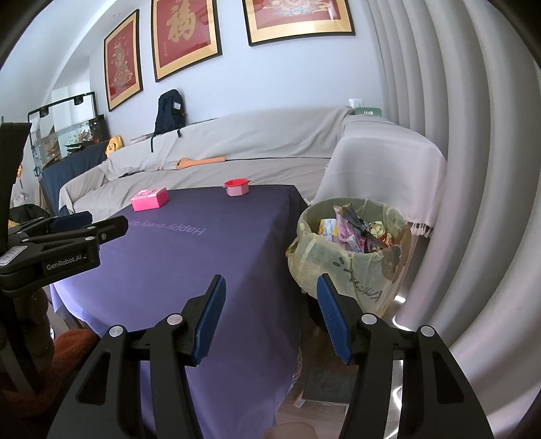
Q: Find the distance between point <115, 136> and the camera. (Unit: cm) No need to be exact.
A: It's roughly 171 cm from the lens.
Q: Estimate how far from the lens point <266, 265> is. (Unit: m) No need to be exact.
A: 0.33 m, roughly.
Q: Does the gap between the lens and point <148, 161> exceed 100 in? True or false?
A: false
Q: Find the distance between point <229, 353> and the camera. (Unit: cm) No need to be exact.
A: Roughly 20 cm.
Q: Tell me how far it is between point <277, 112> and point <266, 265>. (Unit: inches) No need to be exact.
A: Estimated: 39 in.
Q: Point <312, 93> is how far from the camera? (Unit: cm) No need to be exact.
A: The camera is 110 cm from point <312, 93>.
